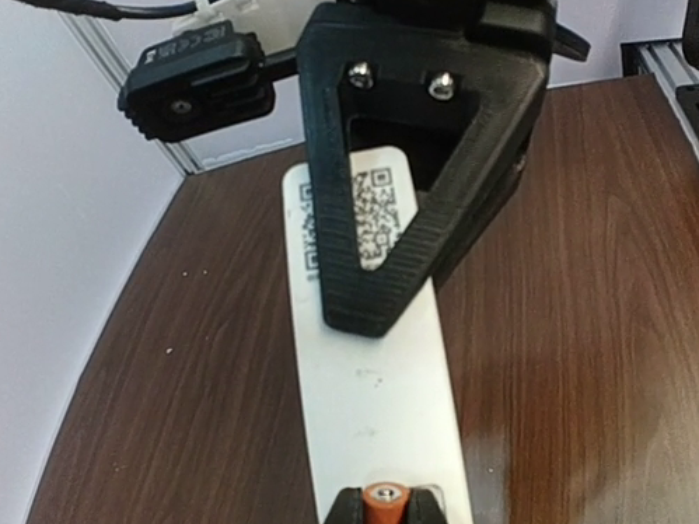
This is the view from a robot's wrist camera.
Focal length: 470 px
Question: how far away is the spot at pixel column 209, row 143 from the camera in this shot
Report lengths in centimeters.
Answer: approximately 75.8 centimeters

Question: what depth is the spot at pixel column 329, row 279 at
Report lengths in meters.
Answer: approximately 0.111 meters

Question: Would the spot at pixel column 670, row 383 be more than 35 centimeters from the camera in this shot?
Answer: no

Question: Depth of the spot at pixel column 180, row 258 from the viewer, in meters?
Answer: approximately 0.594 meters

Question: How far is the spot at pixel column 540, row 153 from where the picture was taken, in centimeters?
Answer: approximately 43.3 centimeters

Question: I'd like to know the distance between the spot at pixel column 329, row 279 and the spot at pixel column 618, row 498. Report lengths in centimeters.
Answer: approximately 23.9 centimeters

